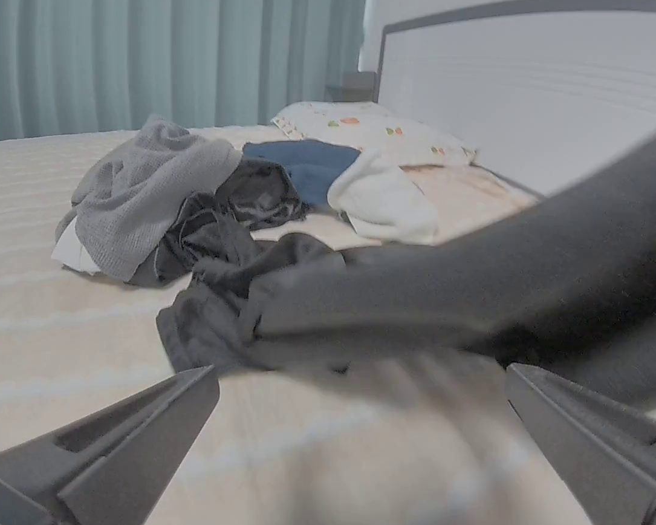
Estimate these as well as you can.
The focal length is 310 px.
<question>When you look at this picture and think about how far things are from the camera, which would you say is nearer, the spot at pixel <376, 386> or the spot at pixel <323, 435>? Answer in a sentence.</question>
<answer>Pretty sure it's the spot at pixel <323, 435>.</answer>
<question>From this vantage point, how far off is the spot at pixel <148, 320>? Answer in a sentence.</question>
<answer>It's 25.9 centimetres away.</answer>
<question>Calculate the distance from the spot at pixel <254, 430> to the spot at pixel <491, 489>. Tell me briefly.</question>
<answer>Estimated: 14.8 centimetres.</answer>
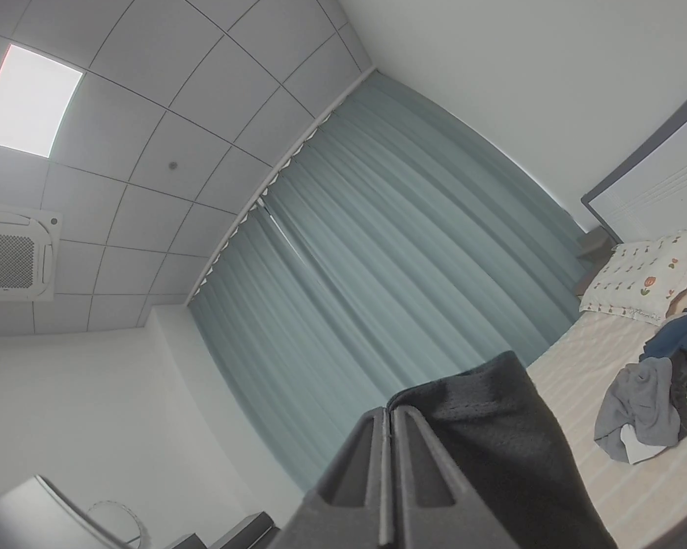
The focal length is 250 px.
<question>When you look at this picture and think about how far things are from the camera, which would you say is nearer, the spot at pixel <543, 271> or the spot at pixel <407, 378>? Answer in a sentence.</question>
<answer>Pretty sure it's the spot at pixel <543, 271>.</answer>
<question>From this vantage point, how far off is the spot at pixel <302, 478>? Answer in a sentence.</question>
<answer>It's 209.8 centimetres away.</answer>
<question>Calculate the distance from the spot at pixel <407, 378> to the spot at pixel <543, 271>. Tell me briefly.</question>
<answer>Estimated: 120.0 centimetres.</answer>
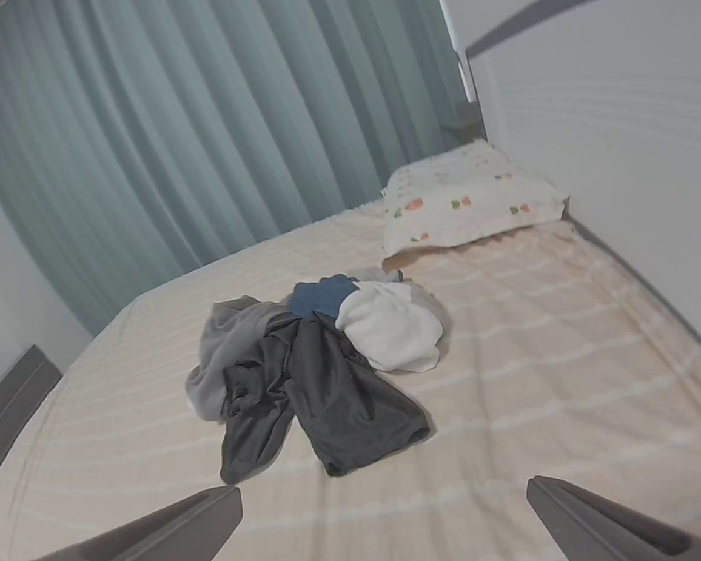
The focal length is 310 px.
<question>When you look at this picture and think about how far things are from the camera, which would you say is nearer, the spot at pixel <207, 247> or the spot at pixel <122, 501>? Answer in a sentence.</question>
<answer>Pretty sure it's the spot at pixel <122, 501>.</answer>
<question>From this vantage point, how far off is the spot at pixel <469, 347>? Answer in a sentence.</question>
<answer>It's 42.7 centimetres away.</answer>
<question>Calculate the distance from the spot at pixel <293, 47> to the spot at pixel <207, 247>. Tell me briefly.</question>
<answer>Estimated: 118.7 centimetres.</answer>
